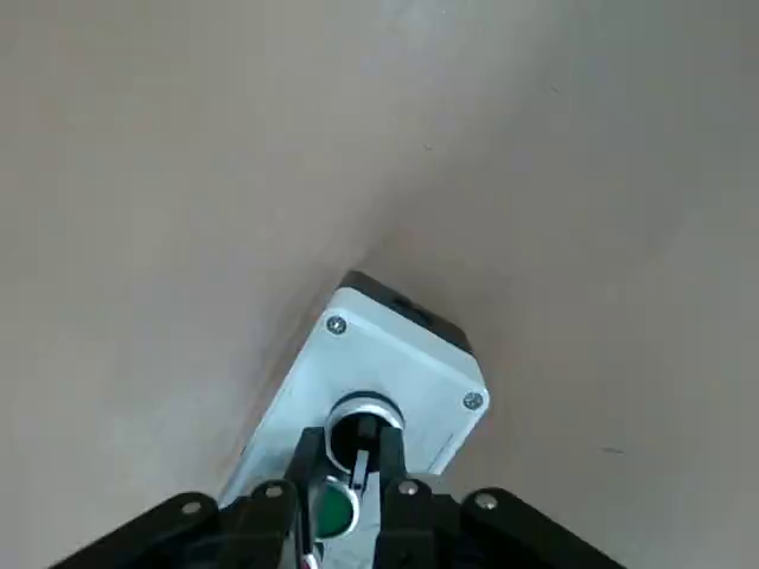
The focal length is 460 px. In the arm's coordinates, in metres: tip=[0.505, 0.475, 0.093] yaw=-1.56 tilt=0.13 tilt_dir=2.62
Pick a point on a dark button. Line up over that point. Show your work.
Dark button: at (363, 417)
Where the gripper would land: (356, 446)
Gap right in the picture: about 0.003 m
Gap up in the picture: about 0.009 m
Picture right, in the arm's axes = (cos(yaw), sin(yaw)) = (cos(-1.56), sin(-1.56)) = (0.011, -1.000)
Picture up, in the arm's axes = (-sin(yaw), cos(yaw)) = (1.000, 0.011)
Move = gap right * picture right + gap up * picture up = 0.003 * (0.011, -1.000) + 0.009 * (1.000, 0.011) = (0.009, -0.003) m
Target = tip + move = (0.505, 0.475) + (0.009, -0.003) = (0.514, 0.472) m
Distance to move = sqrt(0.009^2 + (-0.003)^2) = 0.009 m
Lined up to begin with (within 0.02 m)? 0.009 < 0.02, so yes
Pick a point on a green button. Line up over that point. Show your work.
Green button: at (335, 511)
Where the gripper would land: (356, 446)
Gap right in the picture: about -0.008 m
Gap up in the picture: about -0.027 m
Picture right, in the arm's axes = (cos(yaw), sin(yaw)) = (cos(-1.56), sin(-1.56)) = (0.011, -1.000)
Picture up, in the arm's axes = (-sin(yaw), cos(yaw)) = (1.000, 0.011)
Move = gap right * picture right + gap up * picture up = -0.008 * (0.011, -1.000) + (-0.027) * (1.000, 0.011) = (-0.027, 0.008) m
Target = tip + move = (0.505, 0.475) + (-0.027, 0.008) = (0.478, 0.483) m
Distance to move = sqrt((-0.027)^2 + 0.008^2) = 0.028 m
Lined up to begin with (within 0.02 m)? 0.028 >= 0.02, so no
